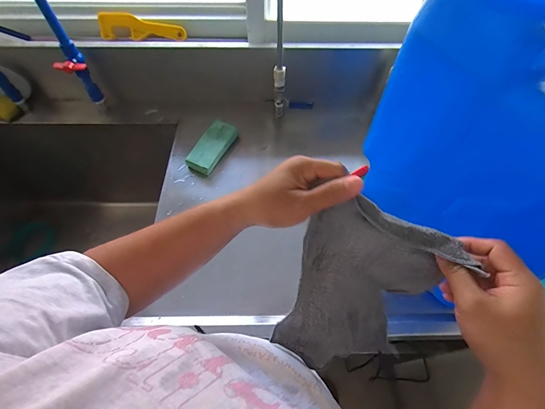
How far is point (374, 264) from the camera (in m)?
0.313
